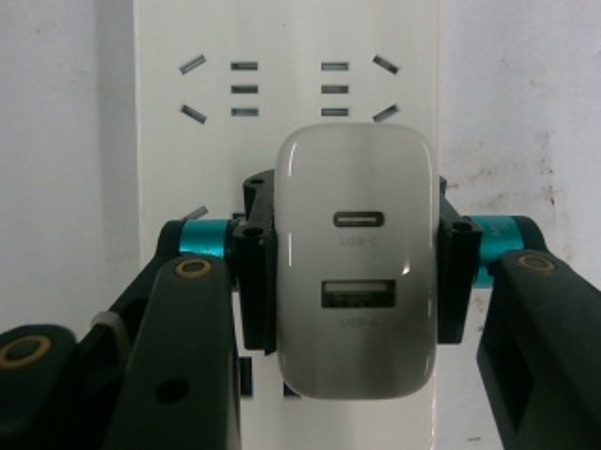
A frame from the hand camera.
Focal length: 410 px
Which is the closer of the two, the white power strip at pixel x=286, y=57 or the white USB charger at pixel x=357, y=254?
the white USB charger
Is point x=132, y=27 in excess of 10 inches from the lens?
no
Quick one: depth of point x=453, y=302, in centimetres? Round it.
7 centimetres
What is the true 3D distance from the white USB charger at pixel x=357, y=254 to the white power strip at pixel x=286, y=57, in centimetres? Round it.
7 centimetres
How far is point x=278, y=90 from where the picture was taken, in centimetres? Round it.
11 centimetres
